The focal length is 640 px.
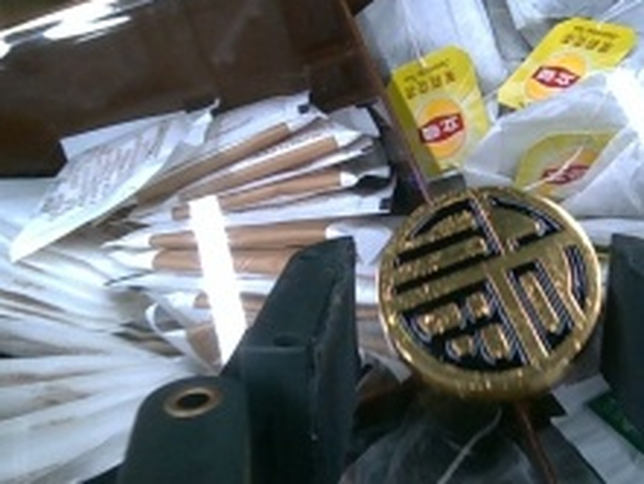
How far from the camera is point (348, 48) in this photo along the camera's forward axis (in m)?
0.20

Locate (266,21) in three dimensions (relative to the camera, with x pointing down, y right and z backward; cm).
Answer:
(-6.6, -1.6, -19.4)

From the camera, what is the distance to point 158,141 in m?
0.18

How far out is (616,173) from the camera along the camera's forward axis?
0.13m

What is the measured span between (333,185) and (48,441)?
82mm

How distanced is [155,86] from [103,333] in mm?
94

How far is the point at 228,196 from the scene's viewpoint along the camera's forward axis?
0.17 meters

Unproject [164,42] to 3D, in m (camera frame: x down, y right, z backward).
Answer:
(-0.058, -0.045, -0.194)

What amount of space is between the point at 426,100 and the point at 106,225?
8.8 cm

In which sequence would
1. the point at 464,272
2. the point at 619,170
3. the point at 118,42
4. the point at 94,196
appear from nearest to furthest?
the point at 464,272
the point at 619,170
the point at 94,196
the point at 118,42

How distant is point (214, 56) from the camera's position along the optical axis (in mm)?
201

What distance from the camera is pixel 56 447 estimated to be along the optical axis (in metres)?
0.13

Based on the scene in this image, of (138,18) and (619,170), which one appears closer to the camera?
(619,170)

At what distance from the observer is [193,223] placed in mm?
160

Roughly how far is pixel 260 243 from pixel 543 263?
0.251 ft

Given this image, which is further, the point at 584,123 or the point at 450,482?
the point at 584,123

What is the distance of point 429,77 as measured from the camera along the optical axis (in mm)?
169

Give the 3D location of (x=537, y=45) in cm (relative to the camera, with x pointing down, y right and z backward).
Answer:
(-5.5, 6.0, -16.8)

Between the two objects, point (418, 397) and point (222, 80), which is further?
point (222, 80)

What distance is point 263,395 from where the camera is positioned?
0.07 metres

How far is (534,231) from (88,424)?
0.09 metres

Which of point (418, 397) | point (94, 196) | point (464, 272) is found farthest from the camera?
point (94, 196)

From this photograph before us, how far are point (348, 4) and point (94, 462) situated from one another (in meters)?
0.14
